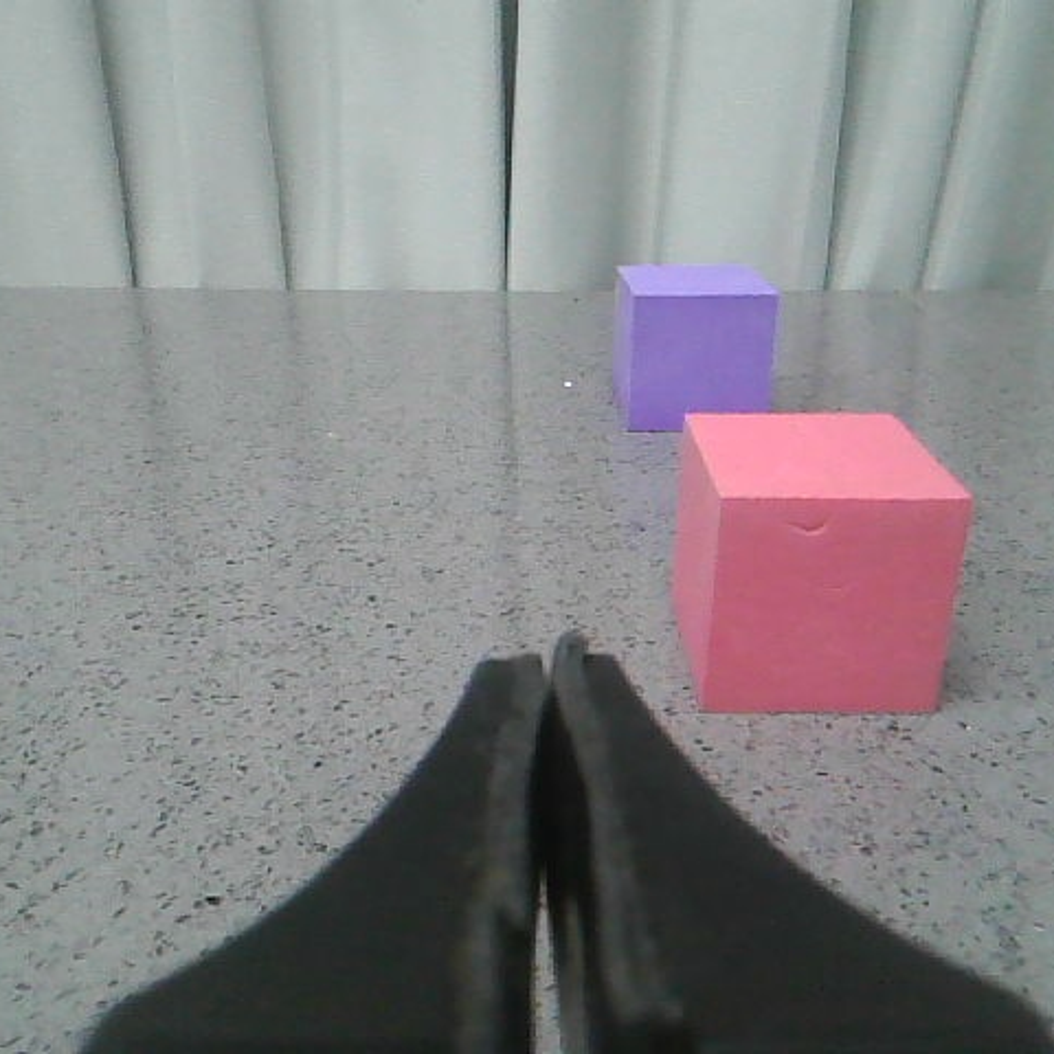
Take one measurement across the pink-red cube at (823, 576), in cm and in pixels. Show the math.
Real span ≈ 8.1 cm
Edge pixels: (823, 413), (823, 710)
Span in pixels = 710 − 413 = 297 px
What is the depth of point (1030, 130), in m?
0.682
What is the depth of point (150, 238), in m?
0.677
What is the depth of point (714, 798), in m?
0.082
